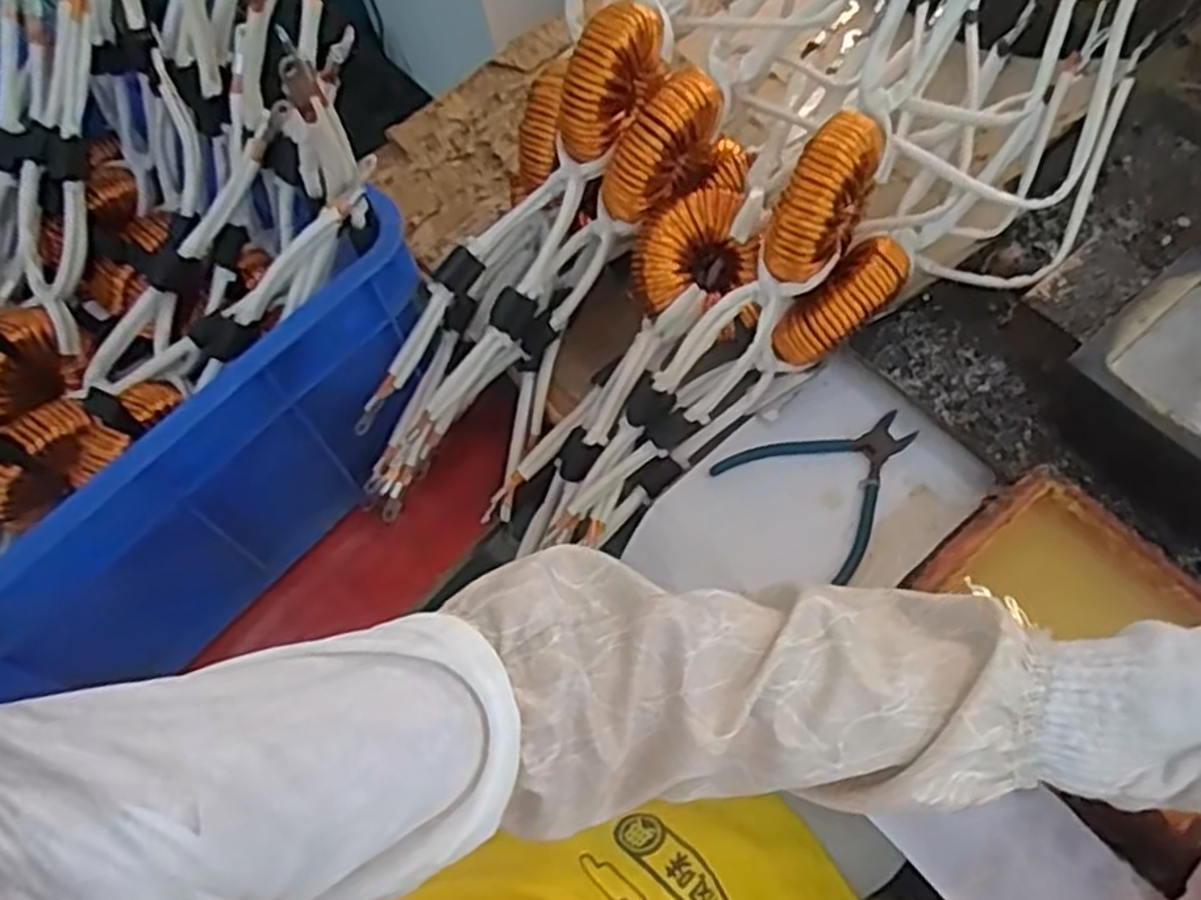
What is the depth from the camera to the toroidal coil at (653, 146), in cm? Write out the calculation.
Opposite edges: (713, 81), (609, 218)
True size parallel to the image plane ≈ 12.2 cm
Apparent size = sqrt((713 - 609)^2 + (218 - 81)^2) = 172 px
Focal length ≈ 880 px
Distance from the camera = focal length * true size / apparent size = 880 * 12.2 / 172 = 62.4 cm
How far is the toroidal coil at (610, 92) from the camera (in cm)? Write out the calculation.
Opposite edges: (655, 11), (560, 145)
True size parallel to the image plane ≈ 11.5 cm
Apparent size = sqrt((655 - 560)^2 + (145 - 11)^2) = 164 px
Distance from the camera = focal length * true size / apparent size = 880 * 11.5 / 164 = 61.7 cm
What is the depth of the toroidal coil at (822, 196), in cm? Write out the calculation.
Opposite edges: (866, 115), (781, 283)
True size parallel to the image plane ≈ 12.1 cm
Apparent size = sqrt((866 - 781)^2 + (283 - 115)^2) = 188 px
Distance from the camera = focal length * true size / apparent size = 880 * 12.1 / 188 = 56.6 cm
